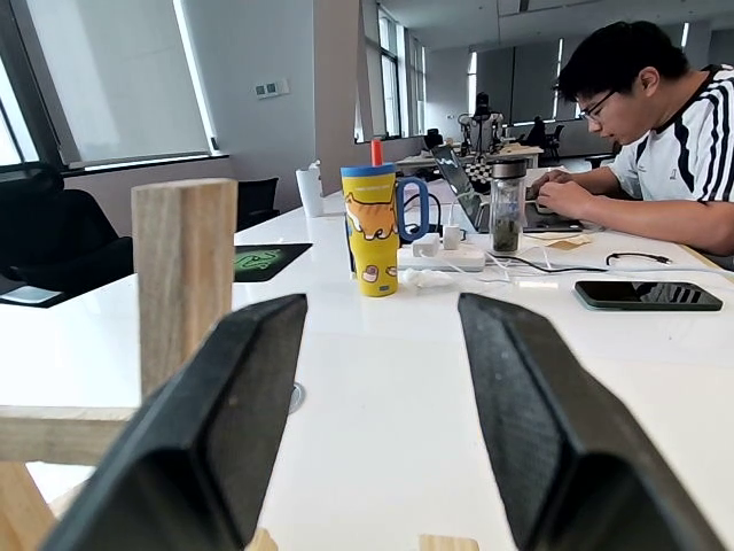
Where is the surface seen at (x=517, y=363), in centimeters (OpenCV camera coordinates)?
(2.6, 1.3, 6.3)

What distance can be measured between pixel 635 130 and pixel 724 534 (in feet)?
3.004

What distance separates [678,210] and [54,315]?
3.995ft

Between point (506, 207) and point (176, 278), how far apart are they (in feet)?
2.159

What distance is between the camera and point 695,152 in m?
0.720

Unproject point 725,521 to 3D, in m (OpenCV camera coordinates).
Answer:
(0.227, 0.148, 0.215)

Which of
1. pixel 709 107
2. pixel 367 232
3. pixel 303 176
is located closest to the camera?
pixel 367 232

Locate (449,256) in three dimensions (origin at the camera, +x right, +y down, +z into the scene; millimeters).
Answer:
(141, -66, 648)

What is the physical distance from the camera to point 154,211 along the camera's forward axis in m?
0.112

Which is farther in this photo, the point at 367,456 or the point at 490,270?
the point at 490,270

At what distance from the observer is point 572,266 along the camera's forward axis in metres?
0.610

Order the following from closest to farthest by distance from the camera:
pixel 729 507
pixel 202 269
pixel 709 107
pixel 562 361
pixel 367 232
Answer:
1. pixel 562 361
2. pixel 202 269
3. pixel 729 507
4. pixel 367 232
5. pixel 709 107

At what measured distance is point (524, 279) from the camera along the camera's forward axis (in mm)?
580

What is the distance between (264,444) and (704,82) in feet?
3.667

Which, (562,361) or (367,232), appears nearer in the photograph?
(562,361)

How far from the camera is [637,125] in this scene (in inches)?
32.19

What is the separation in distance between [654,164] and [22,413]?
1.123 m

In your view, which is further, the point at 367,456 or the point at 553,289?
the point at 553,289

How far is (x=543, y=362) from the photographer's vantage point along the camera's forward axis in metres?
0.061

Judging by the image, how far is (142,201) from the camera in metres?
0.112

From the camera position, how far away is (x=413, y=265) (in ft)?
2.166

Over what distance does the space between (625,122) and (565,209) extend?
23.2 cm

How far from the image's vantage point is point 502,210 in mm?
672
